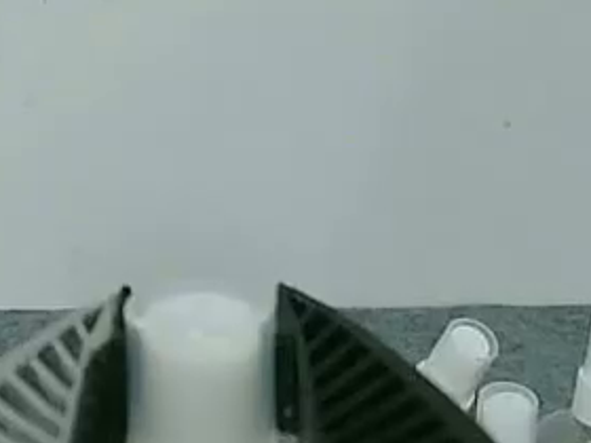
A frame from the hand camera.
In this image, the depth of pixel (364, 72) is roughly 20.0 in.
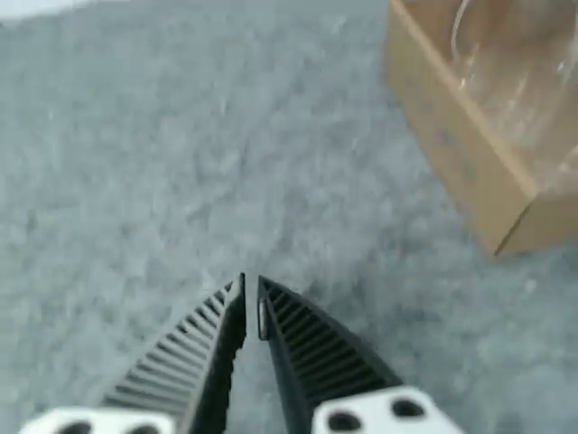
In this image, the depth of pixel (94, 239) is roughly 8.8 in.
